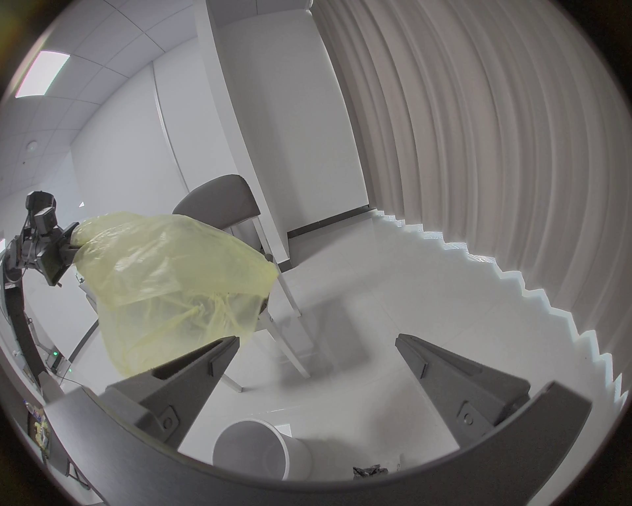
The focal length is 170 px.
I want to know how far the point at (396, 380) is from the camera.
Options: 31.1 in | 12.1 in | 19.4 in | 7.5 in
19.4 in
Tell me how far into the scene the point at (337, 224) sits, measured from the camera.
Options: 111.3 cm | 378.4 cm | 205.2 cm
205.2 cm
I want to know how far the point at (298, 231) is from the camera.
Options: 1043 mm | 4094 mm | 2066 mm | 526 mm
2066 mm
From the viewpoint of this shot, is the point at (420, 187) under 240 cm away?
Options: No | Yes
Yes
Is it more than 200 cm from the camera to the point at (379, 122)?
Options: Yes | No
No
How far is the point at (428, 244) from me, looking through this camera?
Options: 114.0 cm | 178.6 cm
114.0 cm
